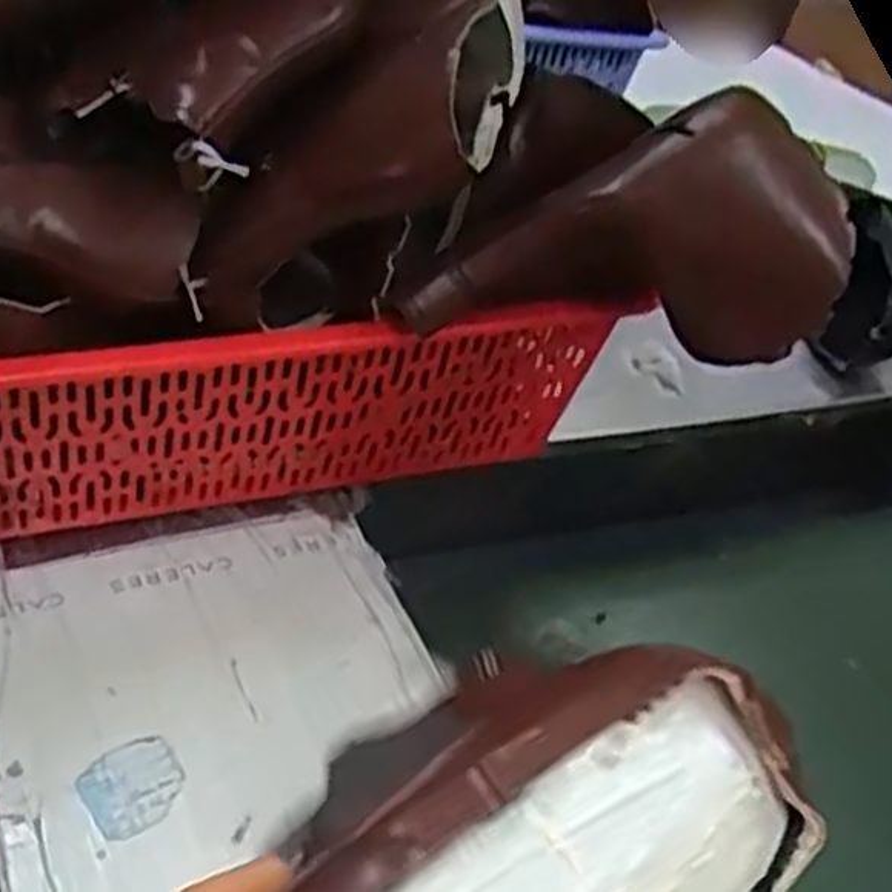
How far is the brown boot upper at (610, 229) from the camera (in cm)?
56.2
